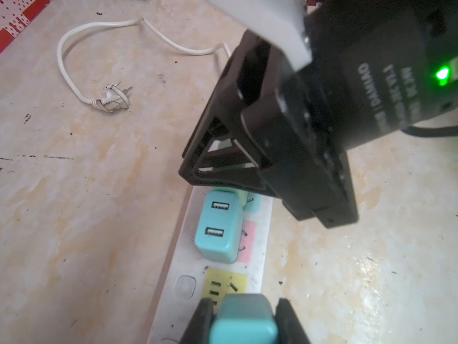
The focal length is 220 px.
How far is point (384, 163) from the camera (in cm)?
24.0
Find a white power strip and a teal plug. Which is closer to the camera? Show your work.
White power strip: pixel (178, 291), depth ≈ 17.1 cm
Teal plug: pixel (243, 334), depth ≈ 7.3 cm
Depths: 7.3 < 17.1
Closer to the camera: teal plug
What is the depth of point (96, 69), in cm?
33.5
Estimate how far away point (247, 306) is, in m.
0.088
